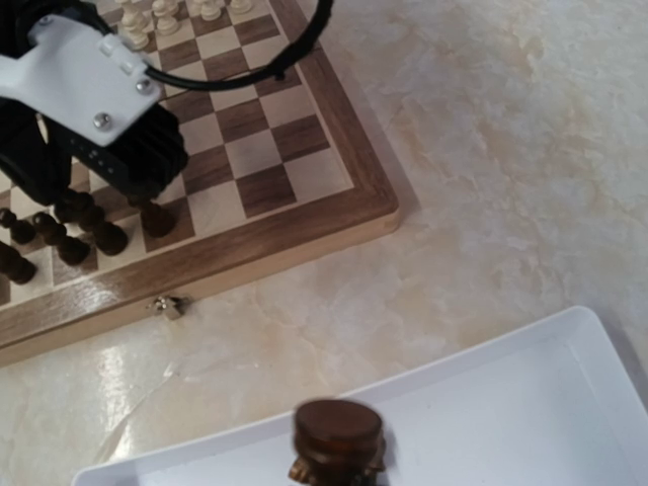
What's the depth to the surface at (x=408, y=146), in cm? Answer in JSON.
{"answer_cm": 33.6}
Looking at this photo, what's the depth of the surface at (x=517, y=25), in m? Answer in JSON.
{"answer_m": 0.385}
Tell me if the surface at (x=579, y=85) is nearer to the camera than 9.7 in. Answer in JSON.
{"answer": false}
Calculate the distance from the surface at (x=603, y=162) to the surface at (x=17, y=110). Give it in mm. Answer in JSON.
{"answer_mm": 339}
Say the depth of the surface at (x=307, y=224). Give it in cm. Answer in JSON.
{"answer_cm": 28.7}
